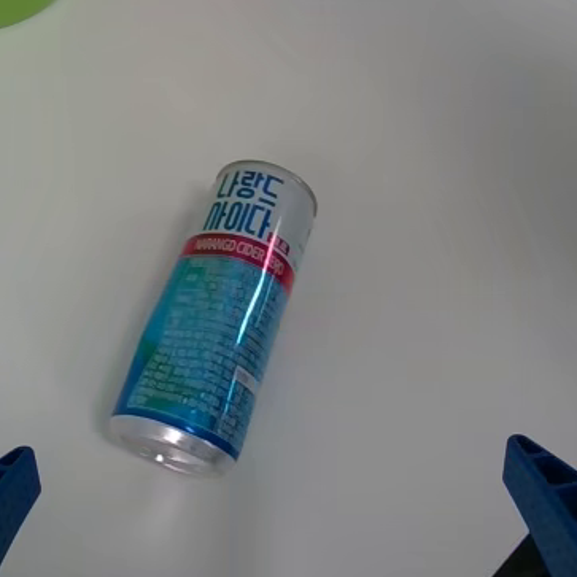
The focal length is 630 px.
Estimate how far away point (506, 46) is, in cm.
43.7
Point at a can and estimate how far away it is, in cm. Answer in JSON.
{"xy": [193, 383], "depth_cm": 23.3}
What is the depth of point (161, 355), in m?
0.24
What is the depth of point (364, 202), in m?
0.34
